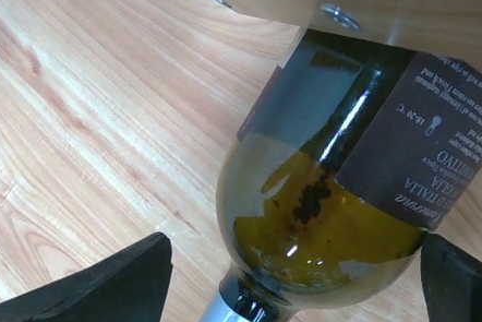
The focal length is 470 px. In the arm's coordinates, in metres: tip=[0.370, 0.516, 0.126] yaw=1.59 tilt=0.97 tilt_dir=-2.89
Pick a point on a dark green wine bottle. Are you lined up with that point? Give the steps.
Dark green wine bottle: at (334, 195)
Spot straight below the gripper: (293, 242)
Error right in the picture ≈ 0.019 m
Error up in the picture ≈ 0.014 m
Picture right, in the arm's axes = (cos(yaw), sin(yaw)) = (cos(1.59), sin(1.59)) = (-0.019, 1.000)
Picture up, in the arm's axes = (-sin(yaw), cos(yaw)) = (-1.000, -0.019)
Move = error right * picture right + error up * picture up = 0.019 * (-0.019, 1.000) + 0.014 * (-1.000, -0.019) = (-0.014, 0.019) m
Target = tip + move = (0.370, 0.516) + (-0.014, 0.019) = (0.356, 0.535) m
Distance to move = sqrt((-0.014)^2 + 0.019^2) = 0.024 m
Lined up (within 0.02 m)? 0.024 >= 0.02, so no
